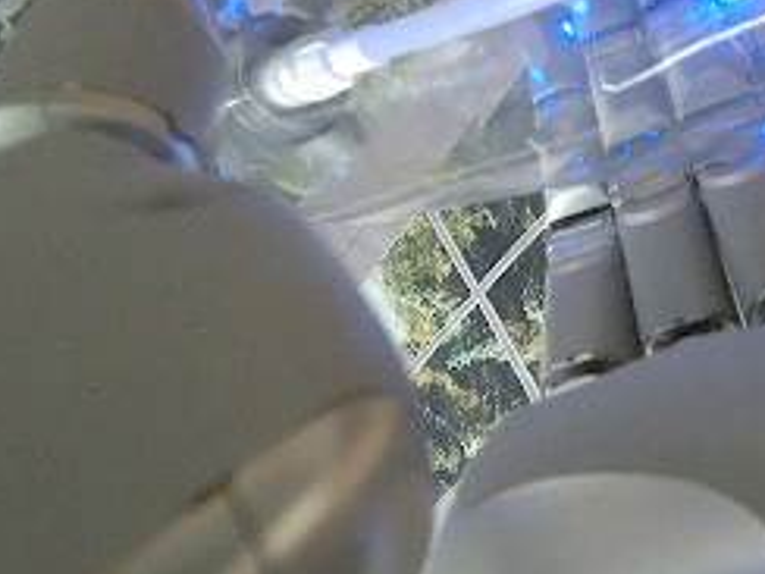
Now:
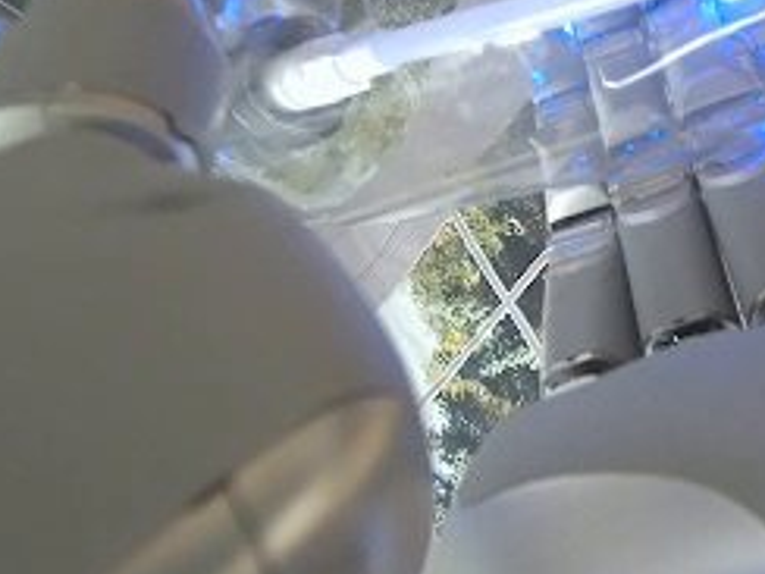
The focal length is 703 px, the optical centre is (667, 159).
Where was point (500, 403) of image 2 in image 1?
[467, 395]
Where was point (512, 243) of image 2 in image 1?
[484, 234]
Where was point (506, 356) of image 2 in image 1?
[474, 347]
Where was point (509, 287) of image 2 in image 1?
[479, 278]
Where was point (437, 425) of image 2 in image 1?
hidden
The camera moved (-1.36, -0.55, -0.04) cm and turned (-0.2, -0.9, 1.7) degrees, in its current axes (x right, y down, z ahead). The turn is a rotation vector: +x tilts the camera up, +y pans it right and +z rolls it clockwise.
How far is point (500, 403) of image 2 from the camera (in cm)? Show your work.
In image 1: (467, 395)
Lens distortion: small, but non-square pixels can throw off triangulation
Estimated depth ≈ 68.6 cm
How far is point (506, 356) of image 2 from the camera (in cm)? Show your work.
In image 1: (474, 347)
Lens distortion: small, but non-square pixels can throw off triangulation
Estimated depth ≈ 69.0 cm
